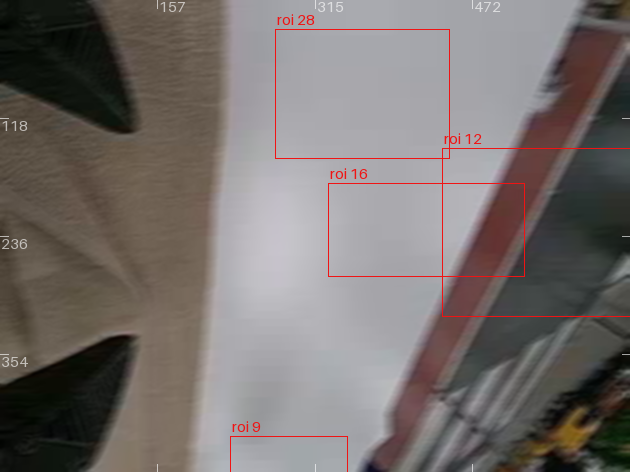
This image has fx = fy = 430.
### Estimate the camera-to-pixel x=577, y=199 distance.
Around 3.3 m

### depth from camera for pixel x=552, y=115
Around 2.4 m

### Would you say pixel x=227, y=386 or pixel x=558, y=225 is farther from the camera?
Pixel x=558, y=225

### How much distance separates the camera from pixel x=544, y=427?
Around 7.5 m

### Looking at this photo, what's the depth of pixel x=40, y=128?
Around 0.2 m

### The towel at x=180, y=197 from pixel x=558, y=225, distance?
Around 3.6 m

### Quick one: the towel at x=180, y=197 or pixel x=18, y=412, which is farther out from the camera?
The towel at x=180, y=197

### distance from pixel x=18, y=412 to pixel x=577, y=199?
Around 3.8 m

